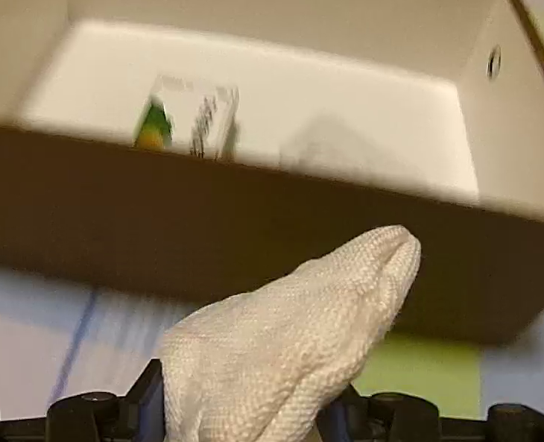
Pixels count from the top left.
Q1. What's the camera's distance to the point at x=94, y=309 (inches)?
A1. The depth is 11.1 in.

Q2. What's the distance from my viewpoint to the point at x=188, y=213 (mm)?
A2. It's 230 mm away.

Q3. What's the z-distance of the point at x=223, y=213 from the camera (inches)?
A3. Approximately 9.0 in.

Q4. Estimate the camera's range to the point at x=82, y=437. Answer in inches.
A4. Approximately 3.3 in.

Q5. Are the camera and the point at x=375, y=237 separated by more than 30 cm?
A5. no

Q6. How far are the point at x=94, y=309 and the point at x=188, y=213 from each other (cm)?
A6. About 9.3 cm apart.

